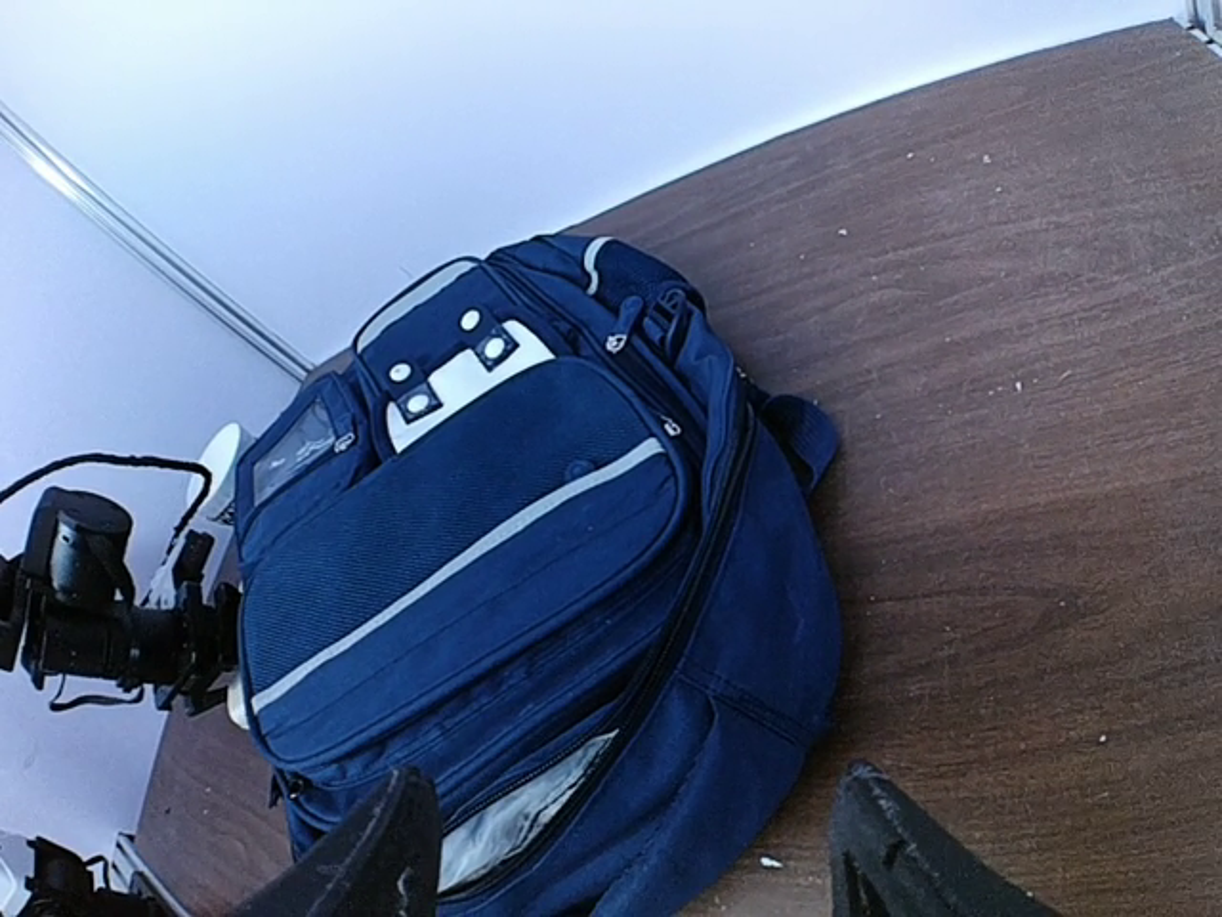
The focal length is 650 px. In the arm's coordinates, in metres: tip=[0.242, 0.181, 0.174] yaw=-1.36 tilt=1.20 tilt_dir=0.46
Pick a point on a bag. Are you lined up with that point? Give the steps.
Bag: pixel (537, 577)
Spot straight below the gripper: (881, 845)
Error right in the image ≈ -0.095 m
Error up in the image ≈ 0.111 m
Image right, in the arm's axes = (cos(yaw), sin(yaw)) = (cos(-1.36), sin(-1.36)) = (0.209, -0.978)
Image up, in the arm's axes = (-sin(yaw), cos(yaw)) = (0.978, 0.209)
Move = error right · image right + error up · image up = -0.095 · (0.209, -0.978) + 0.111 · (0.978, 0.209) = (0.089, 0.116) m
Target = tip + move = (0.242, 0.181) + (0.089, 0.116) = (0.331, 0.297) m
Distance to move = √(0.089² + 0.116²) = 0.146 m
Lined up (within 0.02 m)? 0.146 ≥ 0.02, so no
